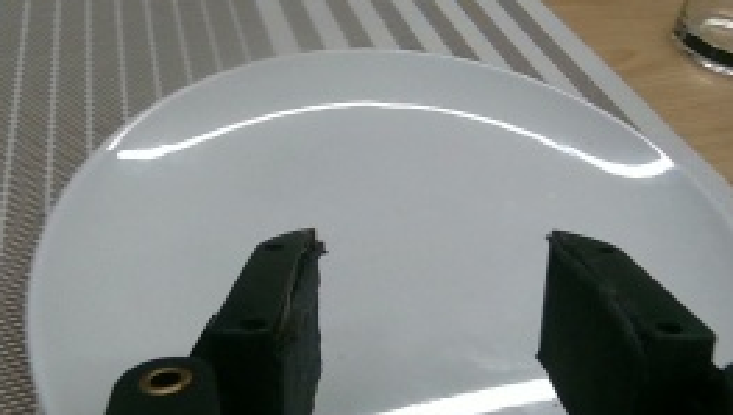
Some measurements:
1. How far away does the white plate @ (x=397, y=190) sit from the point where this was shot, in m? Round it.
About 0.20 m.
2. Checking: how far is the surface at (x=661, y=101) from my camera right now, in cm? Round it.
About 27 cm.
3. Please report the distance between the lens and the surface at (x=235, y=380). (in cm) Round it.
About 7 cm.
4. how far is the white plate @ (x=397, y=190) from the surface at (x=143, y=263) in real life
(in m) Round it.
About 0.08 m.
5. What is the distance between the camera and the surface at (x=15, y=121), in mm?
About 221 mm.
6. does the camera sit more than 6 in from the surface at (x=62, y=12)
Yes.
